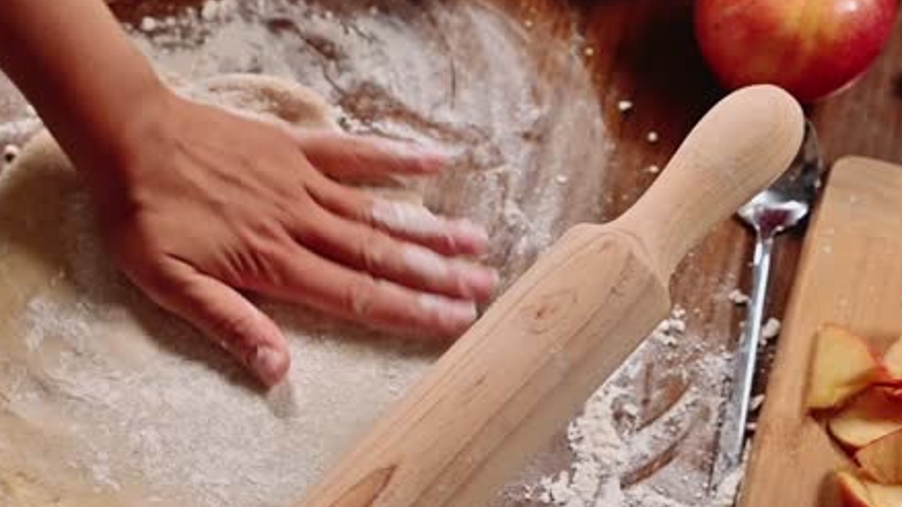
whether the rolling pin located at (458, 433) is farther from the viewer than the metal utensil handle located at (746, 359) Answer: no
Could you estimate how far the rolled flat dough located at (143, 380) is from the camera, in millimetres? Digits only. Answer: 756
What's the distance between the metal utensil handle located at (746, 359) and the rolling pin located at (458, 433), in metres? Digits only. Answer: 0.201
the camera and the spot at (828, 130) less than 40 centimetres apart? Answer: no
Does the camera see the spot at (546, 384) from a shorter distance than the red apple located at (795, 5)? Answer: yes
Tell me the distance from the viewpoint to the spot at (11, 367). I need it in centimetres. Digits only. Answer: 76.0
